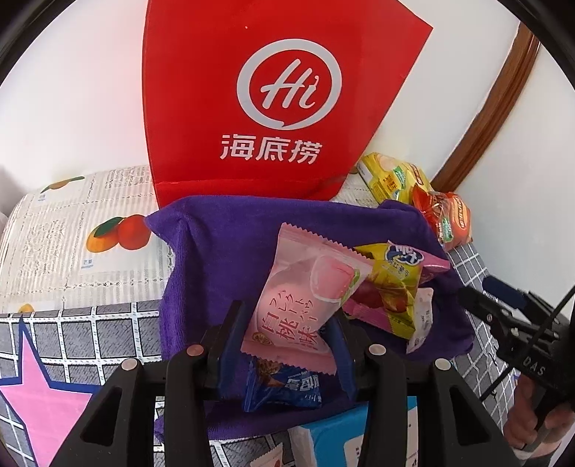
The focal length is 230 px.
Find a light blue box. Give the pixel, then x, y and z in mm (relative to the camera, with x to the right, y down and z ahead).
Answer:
(337,439), at (32, 127, 95)

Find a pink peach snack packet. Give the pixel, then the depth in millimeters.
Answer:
(304, 291), 102 millimeters

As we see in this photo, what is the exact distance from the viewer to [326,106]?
0.174 meters

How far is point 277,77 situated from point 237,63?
1.27 inches

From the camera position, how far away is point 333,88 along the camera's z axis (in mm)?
159

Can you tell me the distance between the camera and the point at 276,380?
13.8 centimetres

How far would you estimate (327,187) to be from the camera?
0.891ft

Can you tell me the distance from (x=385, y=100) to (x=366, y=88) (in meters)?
0.030

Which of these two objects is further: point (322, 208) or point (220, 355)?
point (322, 208)

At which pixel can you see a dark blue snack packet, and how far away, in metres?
(282, 387), 0.134 metres

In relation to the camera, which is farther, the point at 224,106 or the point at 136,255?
the point at 136,255

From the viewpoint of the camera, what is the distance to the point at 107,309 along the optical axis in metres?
0.147

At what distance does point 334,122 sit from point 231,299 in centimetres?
18.8

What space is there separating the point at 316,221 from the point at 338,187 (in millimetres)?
63

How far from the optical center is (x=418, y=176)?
37.9 centimetres

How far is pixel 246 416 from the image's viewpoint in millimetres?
115

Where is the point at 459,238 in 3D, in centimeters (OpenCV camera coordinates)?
(31.9, 0.2, 33.4)

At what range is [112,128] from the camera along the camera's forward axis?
0.208m

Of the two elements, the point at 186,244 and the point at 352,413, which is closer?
the point at 352,413

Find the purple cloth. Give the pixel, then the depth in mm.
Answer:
(215, 251), 213 mm

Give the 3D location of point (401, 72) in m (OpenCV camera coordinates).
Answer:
(0.106, -0.154, 0.154)
